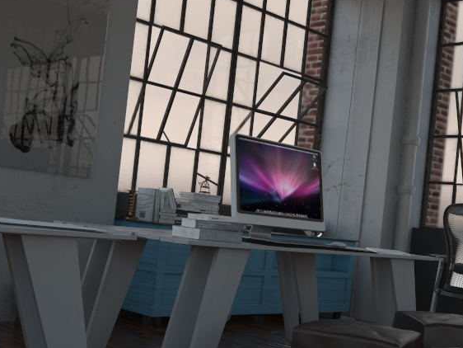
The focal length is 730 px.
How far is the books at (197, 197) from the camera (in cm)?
576.8
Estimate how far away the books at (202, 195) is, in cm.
575.7
